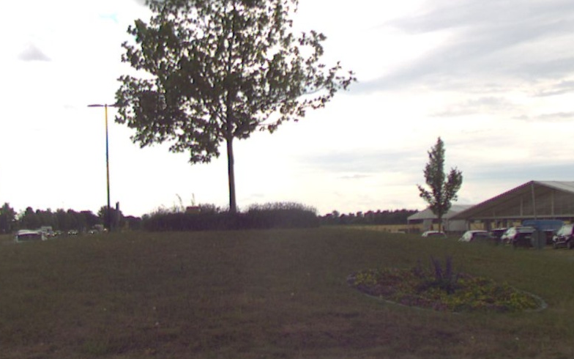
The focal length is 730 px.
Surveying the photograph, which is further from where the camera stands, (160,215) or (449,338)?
(160,215)

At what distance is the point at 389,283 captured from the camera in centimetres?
1085

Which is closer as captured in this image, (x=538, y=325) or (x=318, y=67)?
(x=538, y=325)

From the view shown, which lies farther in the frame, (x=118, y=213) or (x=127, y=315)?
(x=118, y=213)

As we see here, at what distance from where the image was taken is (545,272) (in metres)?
13.0

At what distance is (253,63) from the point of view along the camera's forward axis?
15895 mm

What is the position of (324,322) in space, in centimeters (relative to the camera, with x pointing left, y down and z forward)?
(-43, 162, 853)

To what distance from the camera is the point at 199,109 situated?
16.9 meters

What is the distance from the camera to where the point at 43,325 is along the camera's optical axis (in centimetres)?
813

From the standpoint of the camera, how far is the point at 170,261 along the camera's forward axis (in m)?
11.8

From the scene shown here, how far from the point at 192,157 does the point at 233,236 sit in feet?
7.54

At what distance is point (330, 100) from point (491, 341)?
1043cm

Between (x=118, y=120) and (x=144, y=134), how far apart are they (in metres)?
0.73

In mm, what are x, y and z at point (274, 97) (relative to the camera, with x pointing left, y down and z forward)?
(313, -1901, 17527)

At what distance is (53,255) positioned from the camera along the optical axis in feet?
41.5

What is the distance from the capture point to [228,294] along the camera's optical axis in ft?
31.6

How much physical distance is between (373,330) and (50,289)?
451cm

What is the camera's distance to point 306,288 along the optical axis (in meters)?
10.2

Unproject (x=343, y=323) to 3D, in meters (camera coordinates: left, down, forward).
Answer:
(-0.64, 1.63, 8.56)

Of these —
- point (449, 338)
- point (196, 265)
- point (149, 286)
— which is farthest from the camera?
point (196, 265)

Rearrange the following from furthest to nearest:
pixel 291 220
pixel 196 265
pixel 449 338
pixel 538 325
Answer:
pixel 291 220 → pixel 196 265 → pixel 538 325 → pixel 449 338

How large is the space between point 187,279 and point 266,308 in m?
2.07

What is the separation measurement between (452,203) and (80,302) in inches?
1176
